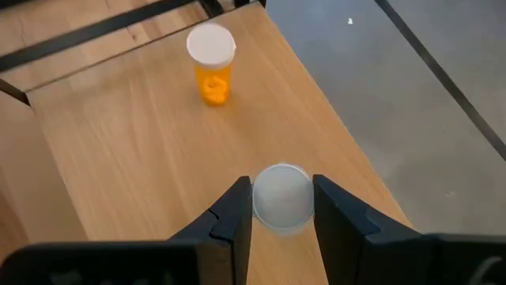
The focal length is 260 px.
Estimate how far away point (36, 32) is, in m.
0.352
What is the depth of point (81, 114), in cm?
18.1
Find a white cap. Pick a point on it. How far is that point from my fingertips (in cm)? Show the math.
Where the fingertips would meet: pixel (283, 187), depth ~ 10.9 cm
White cap: pixel (209, 39), depth ~ 14.0 cm
Forward = object depth - fingertip depth = 14.0 - 10.9 = 3.1 cm
Right of the fingertips ~ -3.7 cm
Down from the fingertips ~ -7.5 cm
Total distance = sqrt(forward**2 + right**2 + down**2) = sqrt(3.1**2 + (-3.7)**2 + (-7.5)**2) = 8.9 cm
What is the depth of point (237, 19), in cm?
22.0
